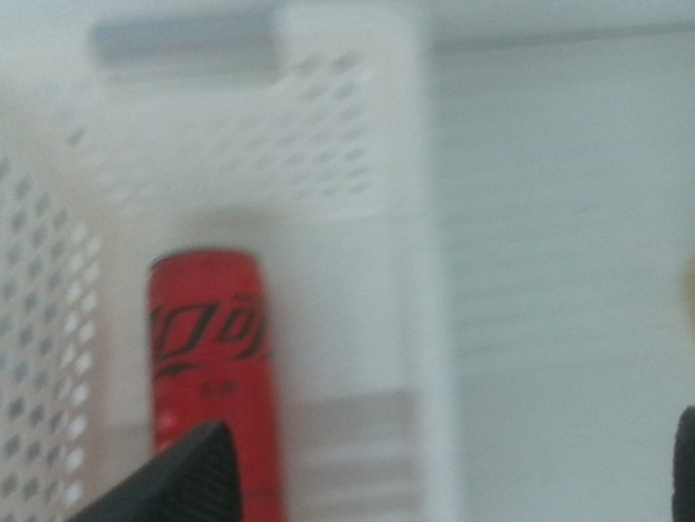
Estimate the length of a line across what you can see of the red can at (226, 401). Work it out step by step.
Physical size ≈ 5.1 cm
Opposite edges: (153, 407), (276, 398)
Size in pixels = √((276 - 153)² + (407 - 398)²) = 123 px
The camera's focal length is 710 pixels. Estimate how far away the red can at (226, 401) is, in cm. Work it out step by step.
Distance = focal length · physical size / size in pixels = 710 · 5.1 / 123 = 29.4 cm
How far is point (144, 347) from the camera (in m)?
0.363
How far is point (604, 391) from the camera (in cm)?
37.4
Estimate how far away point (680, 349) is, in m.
0.382
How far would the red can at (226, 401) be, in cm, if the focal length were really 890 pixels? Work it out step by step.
Distance = focal length · physical size / size in pixels = 890 · 5.1 / 123 = 36.9 cm
